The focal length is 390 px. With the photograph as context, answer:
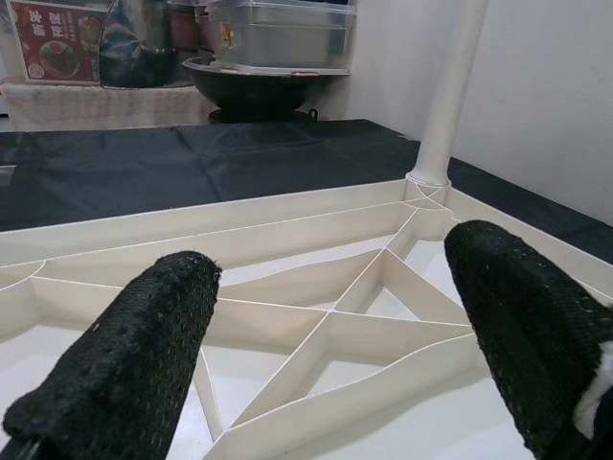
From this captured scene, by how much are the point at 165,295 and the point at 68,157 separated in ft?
1.859

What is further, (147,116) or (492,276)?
(147,116)

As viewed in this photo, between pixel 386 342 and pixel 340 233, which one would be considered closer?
pixel 386 342

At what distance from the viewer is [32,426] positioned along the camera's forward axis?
0.166ft

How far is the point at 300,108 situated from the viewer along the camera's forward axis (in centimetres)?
103.1

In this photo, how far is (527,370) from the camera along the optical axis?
0.231ft

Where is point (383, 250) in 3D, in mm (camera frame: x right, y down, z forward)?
(60, 17, 314)

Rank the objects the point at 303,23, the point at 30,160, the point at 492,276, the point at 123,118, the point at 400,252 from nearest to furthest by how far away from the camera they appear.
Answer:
the point at 492,276
the point at 400,252
the point at 30,160
the point at 303,23
the point at 123,118

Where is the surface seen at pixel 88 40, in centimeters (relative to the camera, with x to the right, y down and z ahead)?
(-57.1, -48.7, 99.0)

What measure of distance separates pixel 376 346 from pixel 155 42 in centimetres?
112.4

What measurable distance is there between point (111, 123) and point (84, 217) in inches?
30.83

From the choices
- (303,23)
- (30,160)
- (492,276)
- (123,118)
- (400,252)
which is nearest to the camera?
(492,276)

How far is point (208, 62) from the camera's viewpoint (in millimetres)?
1011

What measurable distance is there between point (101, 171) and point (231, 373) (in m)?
0.401

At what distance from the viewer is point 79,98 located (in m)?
1.011

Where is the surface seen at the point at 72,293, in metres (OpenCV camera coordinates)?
(-0.154, 0.042, 0.249)

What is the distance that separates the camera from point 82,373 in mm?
57

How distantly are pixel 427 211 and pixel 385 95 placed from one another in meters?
0.523

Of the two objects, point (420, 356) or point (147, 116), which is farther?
point (147, 116)

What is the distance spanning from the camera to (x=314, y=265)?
0.947ft

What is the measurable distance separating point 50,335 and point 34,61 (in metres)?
1.036

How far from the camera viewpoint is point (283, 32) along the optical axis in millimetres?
840

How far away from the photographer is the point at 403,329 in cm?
23.8
